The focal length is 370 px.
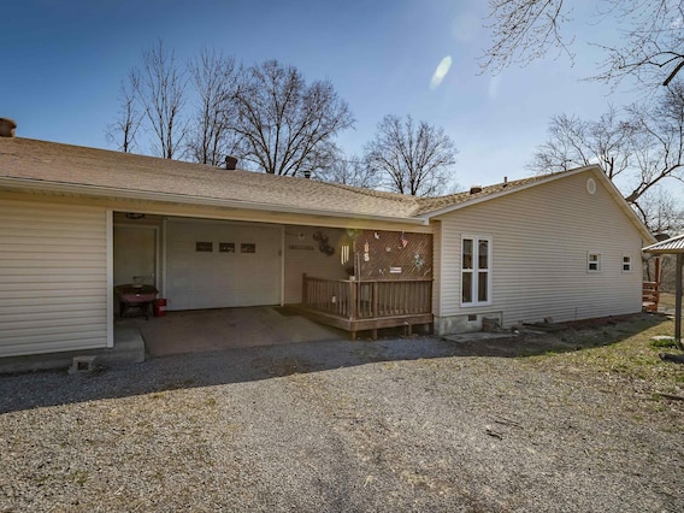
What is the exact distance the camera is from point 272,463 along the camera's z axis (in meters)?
3.07

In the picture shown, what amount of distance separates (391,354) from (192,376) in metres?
3.51

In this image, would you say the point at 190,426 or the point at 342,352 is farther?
the point at 342,352

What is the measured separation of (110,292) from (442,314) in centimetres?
679

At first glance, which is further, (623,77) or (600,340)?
(600,340)

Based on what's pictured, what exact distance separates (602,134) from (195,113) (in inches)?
1088

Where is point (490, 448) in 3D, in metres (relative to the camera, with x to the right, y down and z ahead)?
(1.38, 1.79, 3.42)

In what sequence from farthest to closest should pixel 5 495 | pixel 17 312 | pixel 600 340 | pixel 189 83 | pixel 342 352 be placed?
pixel 189 83 → pixel 600 340 → pixel 342 352 → pixel 17 312 → pixel 5 495

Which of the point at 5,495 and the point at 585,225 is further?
the point at 585,225

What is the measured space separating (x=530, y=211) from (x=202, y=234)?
890 centimetres

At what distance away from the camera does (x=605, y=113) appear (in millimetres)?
25813

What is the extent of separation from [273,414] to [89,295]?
3736 mm

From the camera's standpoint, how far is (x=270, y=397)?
4.56 m

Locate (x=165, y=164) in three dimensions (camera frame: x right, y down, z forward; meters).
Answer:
(-4.30, -2.24, 8.83)

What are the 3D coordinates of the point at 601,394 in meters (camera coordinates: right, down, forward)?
(3.53, 1.88, 5.01)

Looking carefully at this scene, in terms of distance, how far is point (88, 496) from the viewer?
8.37 feet

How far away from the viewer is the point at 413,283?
862cm

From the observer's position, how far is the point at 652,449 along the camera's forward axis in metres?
3.47

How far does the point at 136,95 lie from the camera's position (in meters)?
18.2

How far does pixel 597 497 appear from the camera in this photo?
106 inches

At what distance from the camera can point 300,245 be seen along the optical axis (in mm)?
11018

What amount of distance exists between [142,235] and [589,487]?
9377 mm

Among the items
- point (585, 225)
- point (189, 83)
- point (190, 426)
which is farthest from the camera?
point (189, 83)
